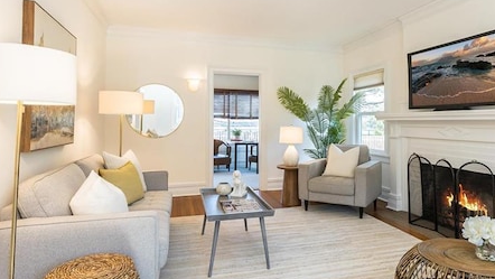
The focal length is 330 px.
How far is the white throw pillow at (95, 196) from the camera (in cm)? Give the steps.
Opposite edges: (68, 204), (128, 204)
Physical size ≈ 38.5 cm
Size in pixels = 128 − 68 = 60 px
Distance = focal length × physical size ÷ size in pixels = 330 × 38.5 ÷ 60 = 211.8 cm
